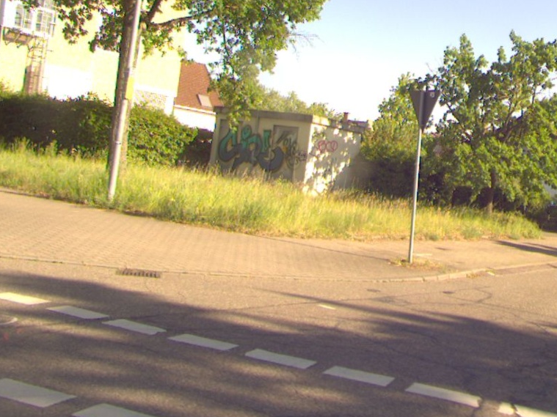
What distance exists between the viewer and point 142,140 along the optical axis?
26.7m

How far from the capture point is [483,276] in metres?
12.9

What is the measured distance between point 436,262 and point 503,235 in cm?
1030

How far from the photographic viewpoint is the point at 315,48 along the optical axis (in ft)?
71.6

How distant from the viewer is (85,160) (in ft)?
83.1

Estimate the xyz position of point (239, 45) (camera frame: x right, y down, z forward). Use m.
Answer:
(-1.16, -4.99, 23.56)

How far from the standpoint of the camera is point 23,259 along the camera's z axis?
966 centimetres

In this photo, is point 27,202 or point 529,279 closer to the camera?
point 529,279

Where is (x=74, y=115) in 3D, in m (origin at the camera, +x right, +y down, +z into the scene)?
(-6.41, -2.95, 25.42)

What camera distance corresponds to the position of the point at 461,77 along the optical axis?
24539 millimetres

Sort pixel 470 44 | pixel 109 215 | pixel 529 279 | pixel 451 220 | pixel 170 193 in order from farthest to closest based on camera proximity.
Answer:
pixel 470 44 → pixel 451 220 → pixel 170 193 → pixel 109 215 → pixel 529 279

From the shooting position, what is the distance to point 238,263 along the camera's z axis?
11.0 m

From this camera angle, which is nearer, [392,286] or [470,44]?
[392,286]

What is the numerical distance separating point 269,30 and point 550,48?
10.3m

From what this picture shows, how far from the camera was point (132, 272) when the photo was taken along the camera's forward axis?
31.9ft

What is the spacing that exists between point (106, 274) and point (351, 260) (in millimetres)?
4395

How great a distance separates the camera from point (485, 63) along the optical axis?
2349 cm

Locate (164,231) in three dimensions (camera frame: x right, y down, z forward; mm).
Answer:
(-1818, 364, 12843)

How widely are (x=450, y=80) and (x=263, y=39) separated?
23.1 ft

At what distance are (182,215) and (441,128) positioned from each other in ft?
50.0

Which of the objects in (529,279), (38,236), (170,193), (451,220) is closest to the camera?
(38,236)

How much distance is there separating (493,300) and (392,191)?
16233 millimetres

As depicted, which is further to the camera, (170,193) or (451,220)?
(451,220)
